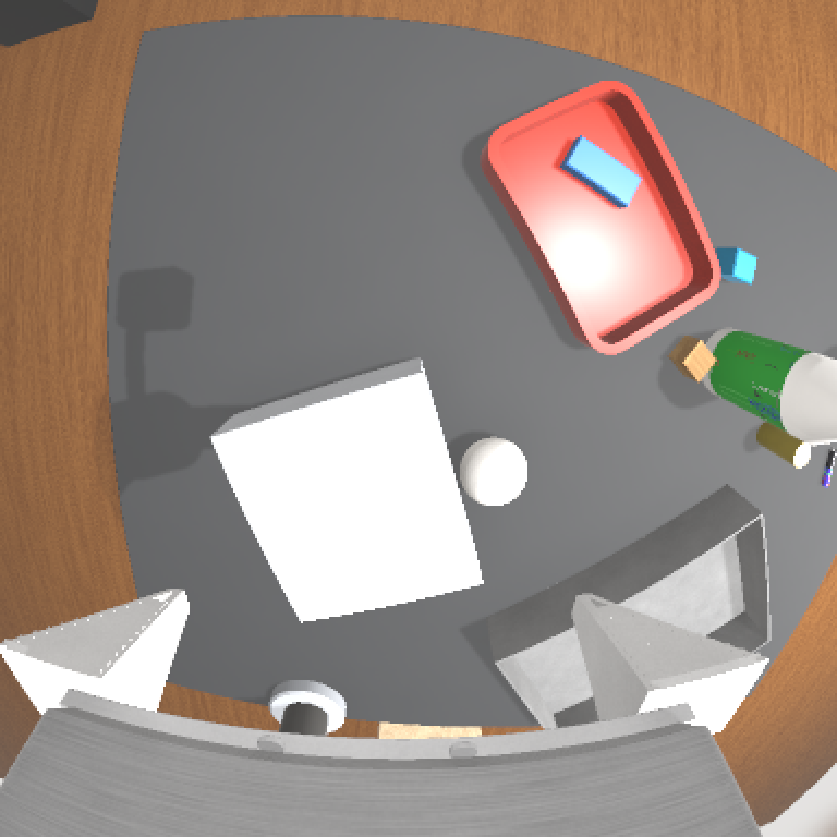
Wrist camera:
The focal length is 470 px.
Relative to the gripper's fingertips, the block near column 692, row 358 is positioned 24.0 cm to the right, 2.6 cm up and 22.7 cm forward.
Horizontally, the block near column 735, row 264 is offset from the gripper to the right.
Only counting the approach direction, the box near column 352, row 493 is forward of the fingertip plane by 20.0 cm.
The fingertips would come level with the ball after a forward move of 20.3 cm.
To center on the box near column 352, row 493, the arm must translate left.
The forward distance from the fingertips along the gripper's pointing direction to the tray near column 591, row 234 is 25.2 cm.
Distance from the fingertips to the bottle: 29.9 cm.
In the end effector's own frame, reaching the block near column 600, row 173 takes a move of 15.2 cm to the right, 16.1 cm up and 23.7 cm forward.
